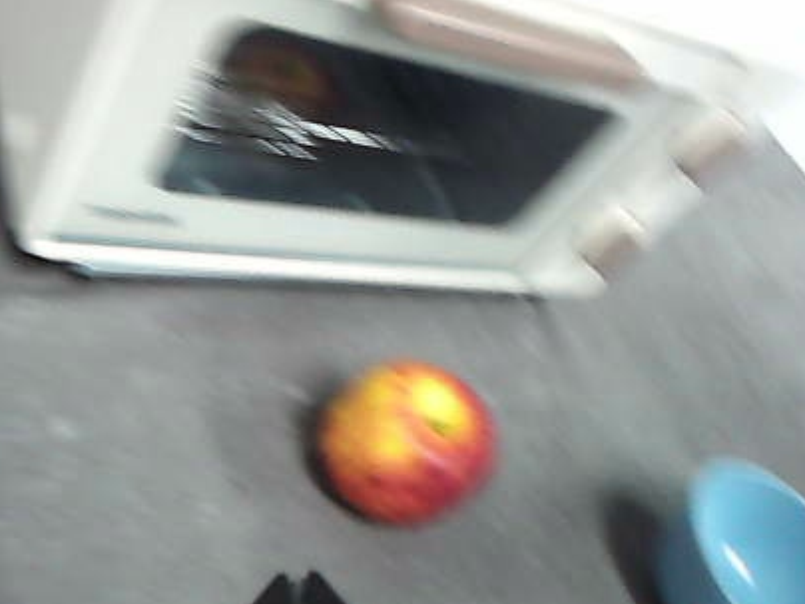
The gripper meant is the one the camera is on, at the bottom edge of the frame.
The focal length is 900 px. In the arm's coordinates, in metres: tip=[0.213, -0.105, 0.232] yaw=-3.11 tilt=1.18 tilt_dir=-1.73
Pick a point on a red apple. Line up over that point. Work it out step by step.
Red apple: pixel (405, 443)
Where the gripper would land: below the picture
Error right in the picture: about 0.118 m
Error up in the picture: about 0.189 m
Picture right, in the arm's axes = (cos(yaw), sin(yaw)) = (cos(-3.11), sin(-3.11)) = (-1.000, -0.032)
Picture up, in the arm's axes = (-sin(yaw), cos(yaw)) = (0.032, -1.000)
Move = error right * picture right + error up * picture up = 0.118 * (-1.000, -0.032) + 0.189 * (0.032, -1.000) = (-0.112, -0.193) m
New position = tip + move = (0.213, -0.105) + (-0.112, -0.193) = (0.101, -0.298) m
Length of the move = sqrt((-0.112)^2 + (-0.193)^2) = 0.223 m
Lined up before the move (within 0.02 m)? 0.223 >= 0.02, so no
